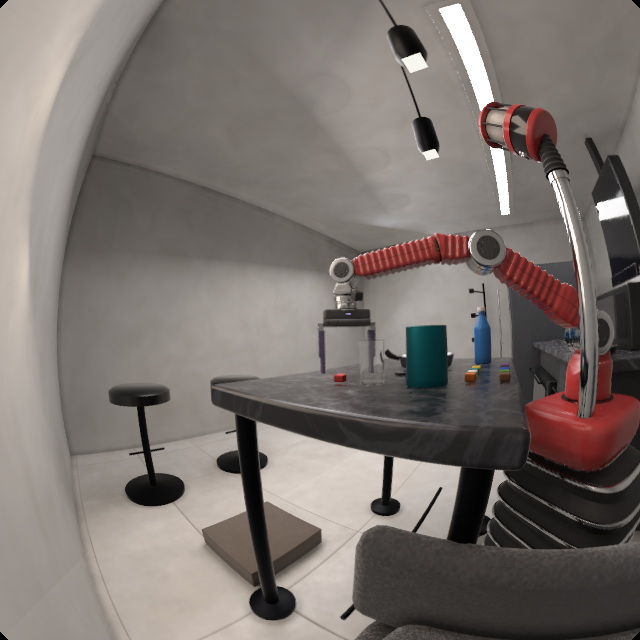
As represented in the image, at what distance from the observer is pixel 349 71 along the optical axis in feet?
4.201

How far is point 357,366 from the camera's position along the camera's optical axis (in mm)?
1102

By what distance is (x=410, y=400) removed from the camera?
1.497ft

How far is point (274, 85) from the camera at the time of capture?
4.583 feet

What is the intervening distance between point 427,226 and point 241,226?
9.525 ft

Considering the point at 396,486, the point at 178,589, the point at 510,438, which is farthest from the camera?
the point at 396,486

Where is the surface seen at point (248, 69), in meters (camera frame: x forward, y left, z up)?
(1.214, 0.483, 1.691)

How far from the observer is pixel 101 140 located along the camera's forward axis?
4.870 ft

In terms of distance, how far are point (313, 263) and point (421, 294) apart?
2016mm

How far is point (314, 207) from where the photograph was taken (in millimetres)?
3462

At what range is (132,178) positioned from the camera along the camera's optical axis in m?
2.005

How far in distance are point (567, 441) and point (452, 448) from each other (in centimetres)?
41.5

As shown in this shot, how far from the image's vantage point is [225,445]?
2.330 metres

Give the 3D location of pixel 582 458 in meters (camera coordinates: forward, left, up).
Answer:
(0.327, -0.571, -0.301)

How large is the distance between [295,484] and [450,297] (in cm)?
386.9

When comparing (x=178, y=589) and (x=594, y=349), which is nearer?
(x=594, y=349)

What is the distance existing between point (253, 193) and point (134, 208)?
1.451m

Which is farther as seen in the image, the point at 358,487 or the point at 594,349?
the point at 358,487

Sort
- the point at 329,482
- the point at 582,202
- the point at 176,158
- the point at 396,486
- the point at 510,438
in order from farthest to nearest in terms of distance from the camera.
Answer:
the point at 582,202
the point at 176,158
the point at 329,482
the point at 396,486
the point at 510,438

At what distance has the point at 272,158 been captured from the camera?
232.8 centimetres

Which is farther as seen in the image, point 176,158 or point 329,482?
point 176,158

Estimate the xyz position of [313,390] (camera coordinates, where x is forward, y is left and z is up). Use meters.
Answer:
(0.599, 0.015, -0.160)

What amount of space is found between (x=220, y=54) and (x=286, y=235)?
2756 millimetres
